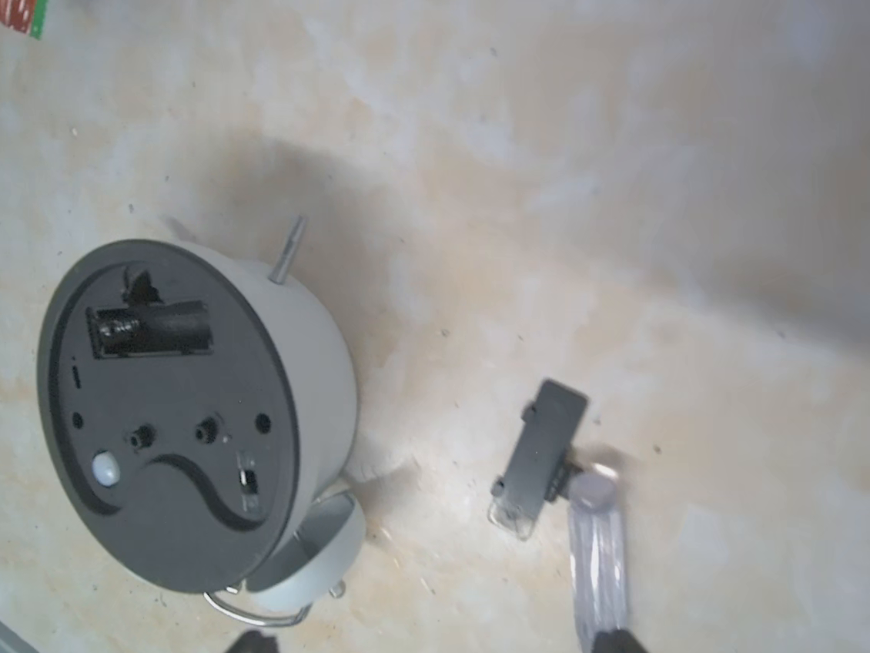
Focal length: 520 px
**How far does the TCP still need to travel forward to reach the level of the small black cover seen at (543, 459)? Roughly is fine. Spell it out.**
Three inches

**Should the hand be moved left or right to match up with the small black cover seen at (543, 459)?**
Right

